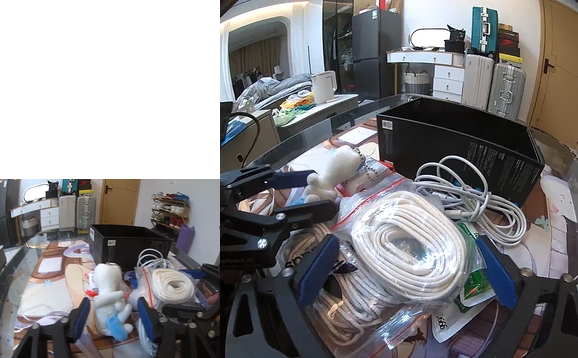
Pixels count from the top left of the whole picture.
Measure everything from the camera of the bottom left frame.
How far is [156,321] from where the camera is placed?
0.069 meters

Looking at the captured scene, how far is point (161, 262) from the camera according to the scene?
0.654 feet

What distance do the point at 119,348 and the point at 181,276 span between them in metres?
0.149

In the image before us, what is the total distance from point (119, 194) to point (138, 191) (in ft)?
1.782

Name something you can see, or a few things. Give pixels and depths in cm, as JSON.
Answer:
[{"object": "white plush toy", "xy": [110, 293], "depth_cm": 10.8}]

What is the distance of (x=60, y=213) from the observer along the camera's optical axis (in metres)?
1.481

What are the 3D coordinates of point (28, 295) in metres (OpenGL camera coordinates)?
(-0.139, -0.043, -0.135)

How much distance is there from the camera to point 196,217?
101.8 cm

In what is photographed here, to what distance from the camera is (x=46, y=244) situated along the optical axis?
31.6 centimetres

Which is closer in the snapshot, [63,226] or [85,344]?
[85,344]

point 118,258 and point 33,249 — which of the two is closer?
point 118,258

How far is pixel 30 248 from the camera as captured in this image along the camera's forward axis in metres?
0.296

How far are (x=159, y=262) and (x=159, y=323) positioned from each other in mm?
149

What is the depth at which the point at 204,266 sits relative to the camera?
0.504ft

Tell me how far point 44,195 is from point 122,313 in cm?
230.4

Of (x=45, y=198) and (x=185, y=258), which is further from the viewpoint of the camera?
(x=45, y=198)

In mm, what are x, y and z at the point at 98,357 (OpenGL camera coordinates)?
(-13, -93, -81)

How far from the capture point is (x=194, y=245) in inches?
46.20
